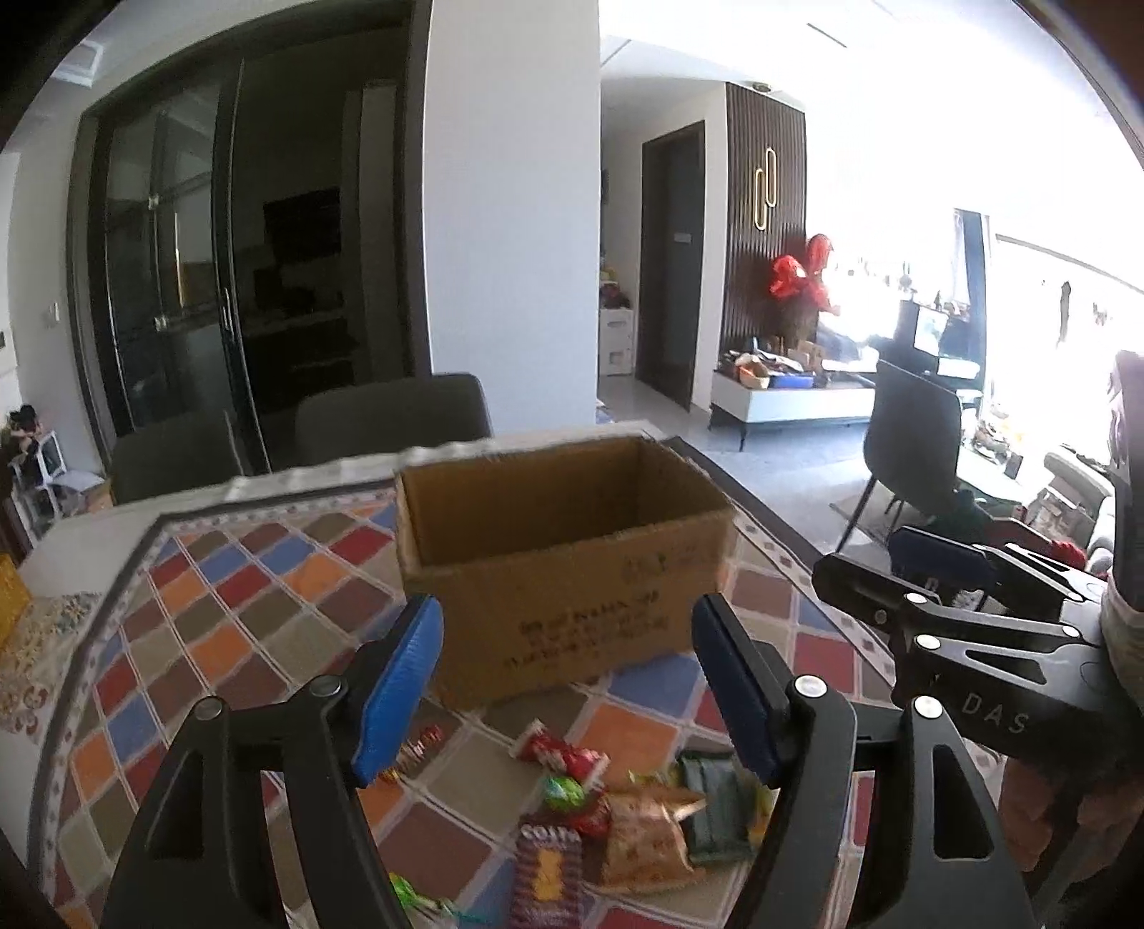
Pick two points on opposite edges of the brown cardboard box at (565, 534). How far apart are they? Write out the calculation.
Actual span ≈ 19.8 cm
Opposite edges: (548, 449), (595, 674)
Span in the image = √((595 − 548)² + (674 − 449)²) = 230 px
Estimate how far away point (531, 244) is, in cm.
130.7
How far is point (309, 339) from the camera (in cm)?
278.4
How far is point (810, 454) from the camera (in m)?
2.473
